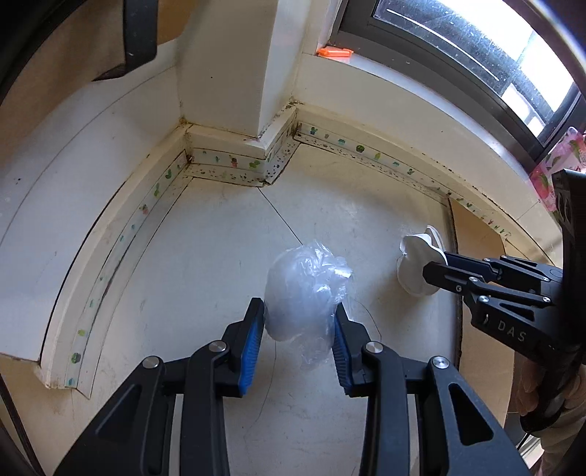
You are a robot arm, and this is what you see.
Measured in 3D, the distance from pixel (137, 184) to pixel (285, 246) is 14 centimetres.
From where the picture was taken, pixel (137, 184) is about 15 centimetres away.
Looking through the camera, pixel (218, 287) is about 16 centimetres away.
